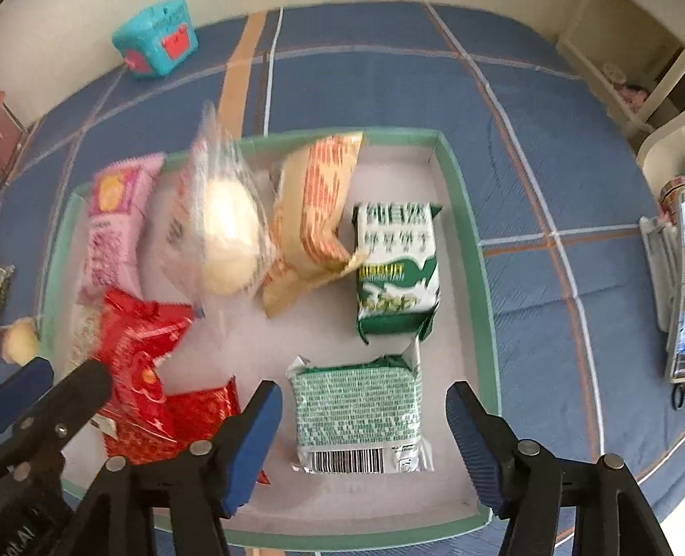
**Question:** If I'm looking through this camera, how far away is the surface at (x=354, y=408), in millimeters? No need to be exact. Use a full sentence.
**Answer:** From the lens, the surface at (x=354, y=408) is about 132 millimetres away.

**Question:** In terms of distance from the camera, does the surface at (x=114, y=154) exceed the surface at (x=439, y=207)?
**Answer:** yes

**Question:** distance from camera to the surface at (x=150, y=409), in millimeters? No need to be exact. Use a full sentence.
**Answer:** The range from the camera to the surface at (x=150, y=409) is 126 millimetres.

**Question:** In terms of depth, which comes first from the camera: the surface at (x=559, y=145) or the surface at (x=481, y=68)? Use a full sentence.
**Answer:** Looking at the surface at (x=559, y=145) and the surface at (x=481, y=68), the camera sits closer to the surface at (x=559, y=145).

